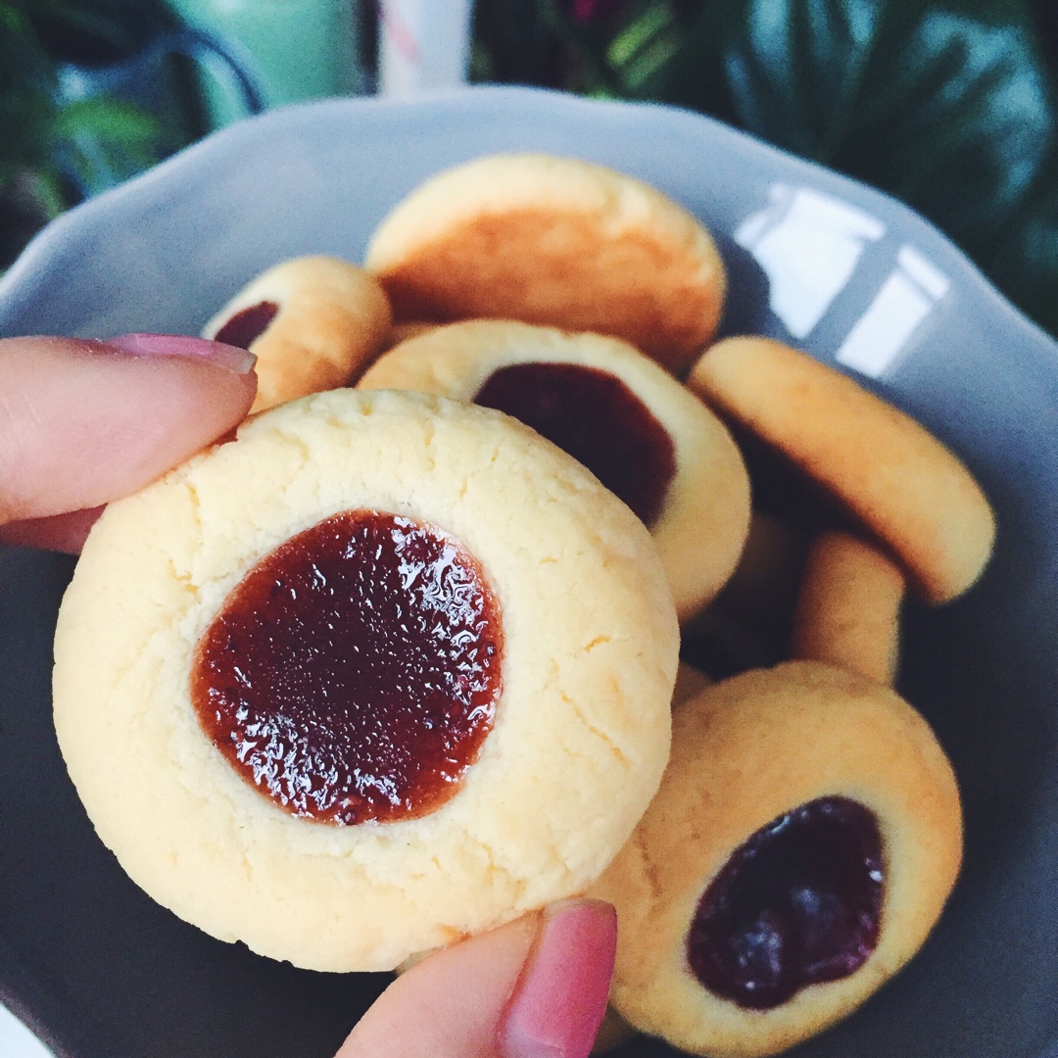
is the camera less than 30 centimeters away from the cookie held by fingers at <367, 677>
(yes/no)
yes
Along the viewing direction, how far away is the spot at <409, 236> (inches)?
6.0
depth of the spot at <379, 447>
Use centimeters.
11.6
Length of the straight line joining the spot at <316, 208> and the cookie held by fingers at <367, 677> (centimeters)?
7.2
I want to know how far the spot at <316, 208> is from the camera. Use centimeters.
16.5
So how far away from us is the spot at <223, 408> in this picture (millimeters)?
121
